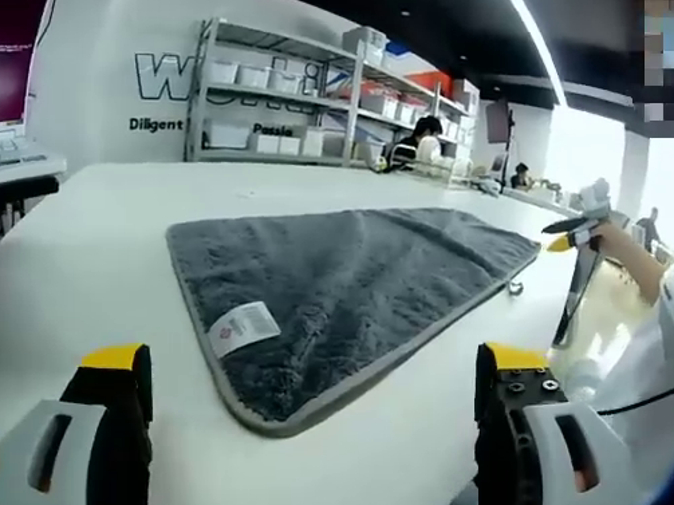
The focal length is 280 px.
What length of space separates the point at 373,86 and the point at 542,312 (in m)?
3.91

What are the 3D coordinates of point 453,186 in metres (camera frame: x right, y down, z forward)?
(0.648, -0.346, 1.443)

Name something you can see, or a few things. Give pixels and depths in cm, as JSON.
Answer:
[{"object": "small white label", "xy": [244, 326], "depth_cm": 18.4}]

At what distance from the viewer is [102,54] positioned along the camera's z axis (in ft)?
4.35

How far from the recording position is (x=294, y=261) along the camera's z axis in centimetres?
30.9

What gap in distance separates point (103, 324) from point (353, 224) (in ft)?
1.30

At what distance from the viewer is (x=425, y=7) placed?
2.33 metres

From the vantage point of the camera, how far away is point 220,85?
1787mm

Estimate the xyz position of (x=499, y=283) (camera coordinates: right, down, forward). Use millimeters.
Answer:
(219, 46, 337)

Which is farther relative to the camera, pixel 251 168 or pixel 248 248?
pixel 251 168

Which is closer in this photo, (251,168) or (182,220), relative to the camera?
(182,220)

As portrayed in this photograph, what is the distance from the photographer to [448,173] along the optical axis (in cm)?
134.9

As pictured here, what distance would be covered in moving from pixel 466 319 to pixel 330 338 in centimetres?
15.0

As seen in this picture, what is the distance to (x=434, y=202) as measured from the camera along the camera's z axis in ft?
2.91

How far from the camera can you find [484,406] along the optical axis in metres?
0.08

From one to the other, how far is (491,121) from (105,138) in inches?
138.82

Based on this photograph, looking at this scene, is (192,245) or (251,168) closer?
(192,245)

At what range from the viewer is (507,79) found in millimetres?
4102
